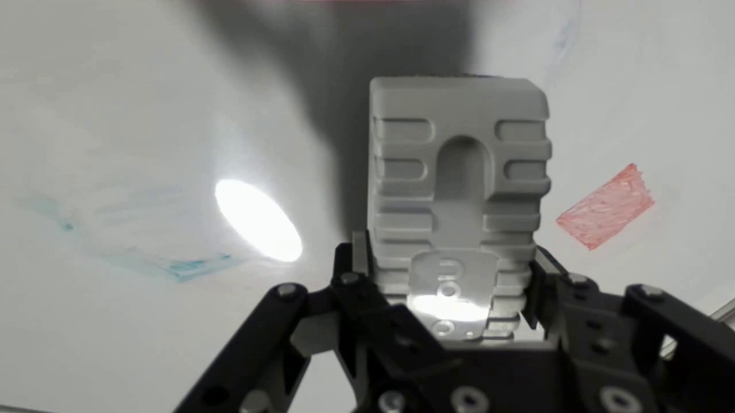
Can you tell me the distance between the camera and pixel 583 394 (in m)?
0.072

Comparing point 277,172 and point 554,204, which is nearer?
point 277,172

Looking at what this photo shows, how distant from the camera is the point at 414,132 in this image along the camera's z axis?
0.124 meters

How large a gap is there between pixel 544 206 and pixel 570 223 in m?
0.035

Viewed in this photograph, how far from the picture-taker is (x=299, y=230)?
0.217 metres

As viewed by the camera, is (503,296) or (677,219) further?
(677,219)

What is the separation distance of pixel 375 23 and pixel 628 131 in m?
0.181

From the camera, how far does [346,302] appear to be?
0.110m

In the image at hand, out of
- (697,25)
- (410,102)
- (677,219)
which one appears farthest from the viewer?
(677,219)

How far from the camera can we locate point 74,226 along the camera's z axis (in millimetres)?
178

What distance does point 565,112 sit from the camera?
8.78 inches

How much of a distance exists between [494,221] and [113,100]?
0.152 m

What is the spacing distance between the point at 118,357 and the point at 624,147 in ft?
1.095

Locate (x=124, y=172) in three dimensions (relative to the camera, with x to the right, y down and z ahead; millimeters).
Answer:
(-104, -14, 172)

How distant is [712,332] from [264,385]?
0.111 meters

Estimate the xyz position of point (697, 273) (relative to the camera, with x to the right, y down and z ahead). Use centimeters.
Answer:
(32.8, 6.6, 38.3)

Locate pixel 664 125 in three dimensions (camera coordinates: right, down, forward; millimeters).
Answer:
(194, -51, 252)

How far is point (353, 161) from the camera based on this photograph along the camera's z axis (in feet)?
0.664

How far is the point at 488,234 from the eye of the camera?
0.134m

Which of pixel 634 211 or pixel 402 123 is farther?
pixel 634 211

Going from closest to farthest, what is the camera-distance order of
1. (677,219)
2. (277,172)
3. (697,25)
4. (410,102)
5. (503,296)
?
(410,102)
(503,296)
(277,172)
(697,25)
(677,219)

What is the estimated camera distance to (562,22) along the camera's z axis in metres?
0.191

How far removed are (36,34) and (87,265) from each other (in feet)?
0.345
